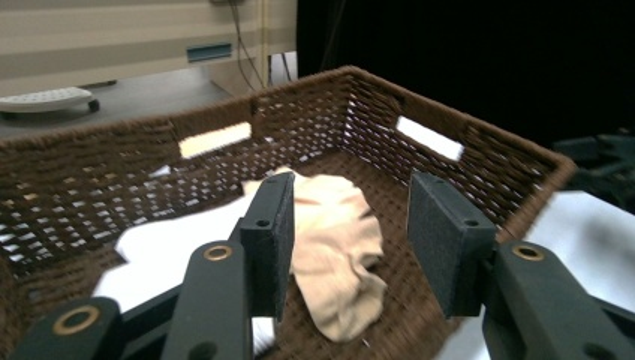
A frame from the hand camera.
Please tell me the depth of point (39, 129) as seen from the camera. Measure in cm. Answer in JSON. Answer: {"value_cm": 149.7}
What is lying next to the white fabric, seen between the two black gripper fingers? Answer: A crumpled beige cloth item
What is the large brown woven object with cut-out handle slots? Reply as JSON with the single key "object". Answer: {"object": "basket"}
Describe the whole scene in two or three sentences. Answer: Two black gripper fingers reach over a brown woven basket that holds a crumpled beige cloth item and some white fabric. Behind the basket are a beige panel and a grey surface on the left, with a very dark area on the right.
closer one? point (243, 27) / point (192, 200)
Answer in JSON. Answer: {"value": "point (192, 200)"}
